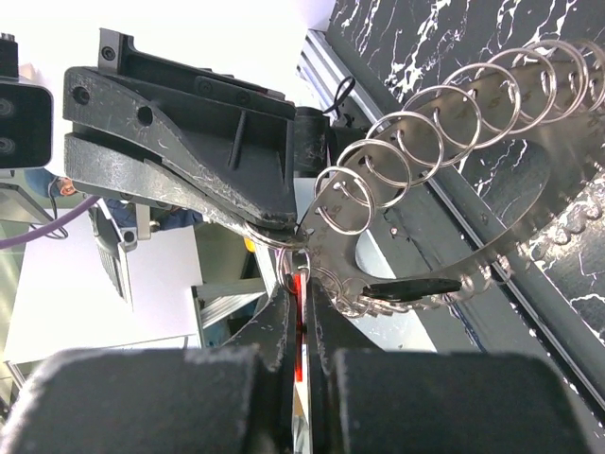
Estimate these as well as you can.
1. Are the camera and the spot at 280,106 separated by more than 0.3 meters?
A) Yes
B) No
B)
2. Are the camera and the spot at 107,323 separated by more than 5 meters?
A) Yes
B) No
B)
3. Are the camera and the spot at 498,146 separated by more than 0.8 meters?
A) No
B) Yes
A)
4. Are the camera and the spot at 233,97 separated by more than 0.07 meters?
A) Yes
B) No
A)
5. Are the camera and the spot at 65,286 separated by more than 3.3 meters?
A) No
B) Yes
A)
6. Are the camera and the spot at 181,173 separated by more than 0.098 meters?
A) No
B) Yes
B)
